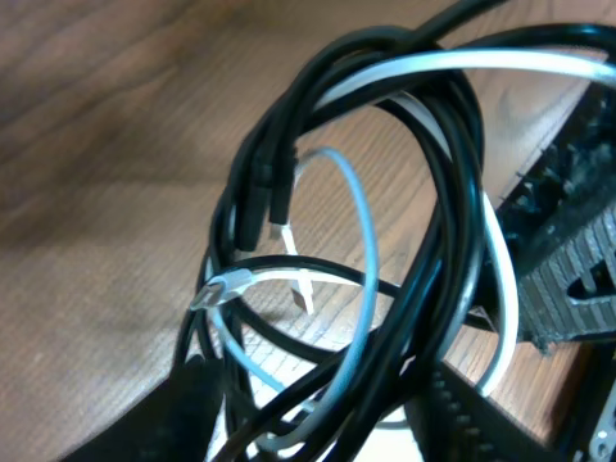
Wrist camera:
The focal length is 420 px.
Depth reading at pixel (540, 357) (mm)?
331
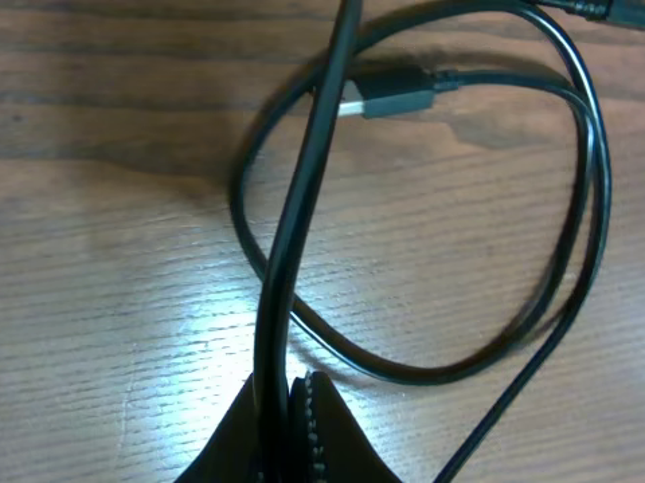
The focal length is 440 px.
Depth reading at pixel (372, 369) (mm)?
163
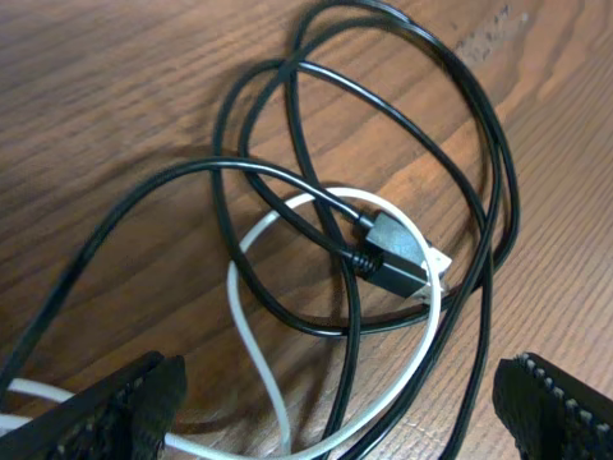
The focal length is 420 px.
Depth reading at pixel (222, 367) (mm)?
144
